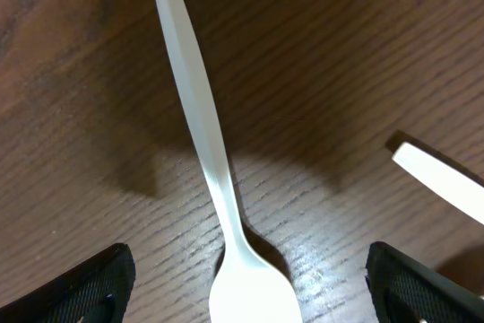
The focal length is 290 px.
gap fingertips the spoon at (252, 294): 3 centimetres
